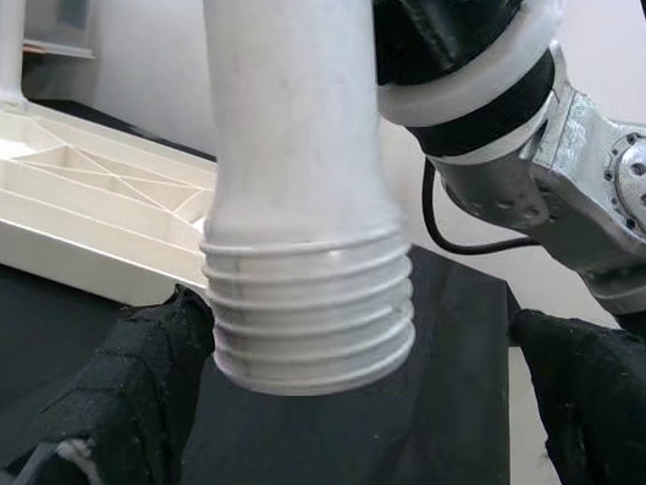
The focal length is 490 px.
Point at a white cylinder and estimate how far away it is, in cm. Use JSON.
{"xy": [307, 246], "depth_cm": 9.0}
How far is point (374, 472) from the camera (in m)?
0.287
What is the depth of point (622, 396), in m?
0.072
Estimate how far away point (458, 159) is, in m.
0.174
